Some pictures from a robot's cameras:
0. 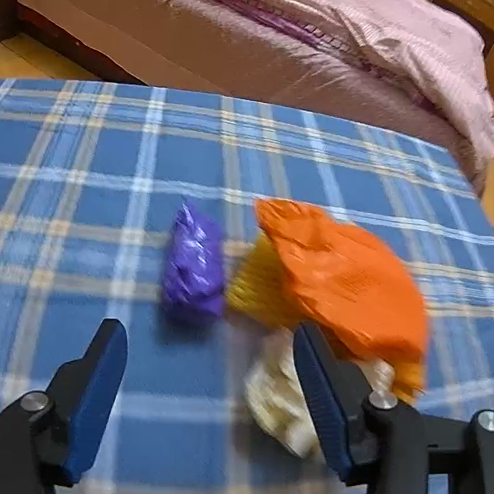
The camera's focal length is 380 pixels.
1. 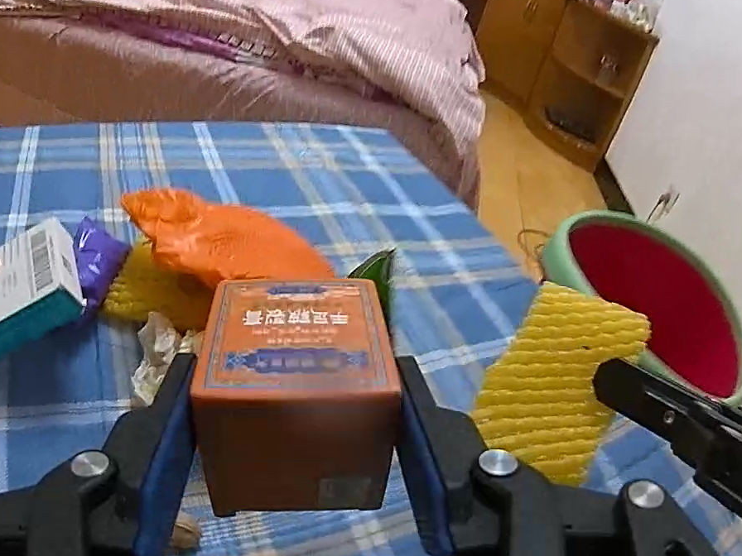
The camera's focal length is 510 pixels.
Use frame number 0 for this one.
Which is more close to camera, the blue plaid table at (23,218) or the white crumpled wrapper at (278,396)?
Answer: It's the white crumpled wrapper.
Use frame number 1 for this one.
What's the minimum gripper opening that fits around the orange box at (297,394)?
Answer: My estimate is 4.3 cm.
